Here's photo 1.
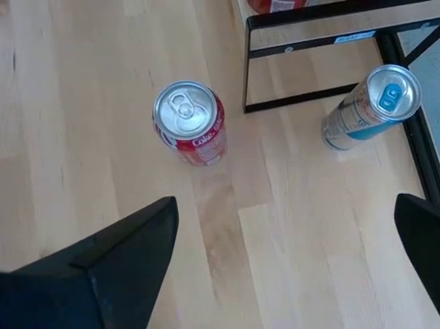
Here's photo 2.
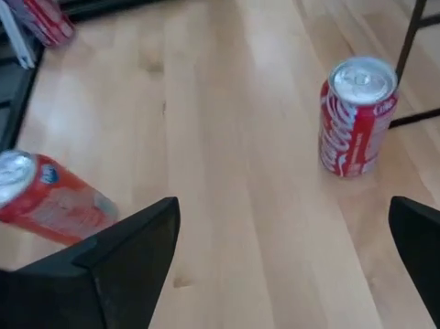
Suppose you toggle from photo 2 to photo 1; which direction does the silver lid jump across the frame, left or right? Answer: left
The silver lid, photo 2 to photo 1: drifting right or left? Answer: left
